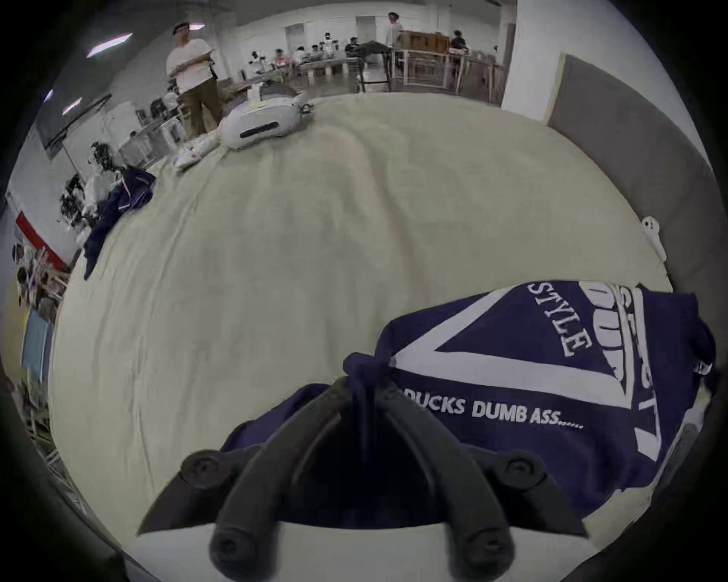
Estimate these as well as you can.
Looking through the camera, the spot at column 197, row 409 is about 12.9 cm away.
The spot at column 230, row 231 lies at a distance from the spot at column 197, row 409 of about 19.4 cm.
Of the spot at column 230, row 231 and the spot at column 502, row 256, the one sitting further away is the spot at column 230, row 231.
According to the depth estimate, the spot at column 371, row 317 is 16.4 cm from the camera.
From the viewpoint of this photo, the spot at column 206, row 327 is 16.4 cm away.
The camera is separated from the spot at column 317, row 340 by 15.7 cm.
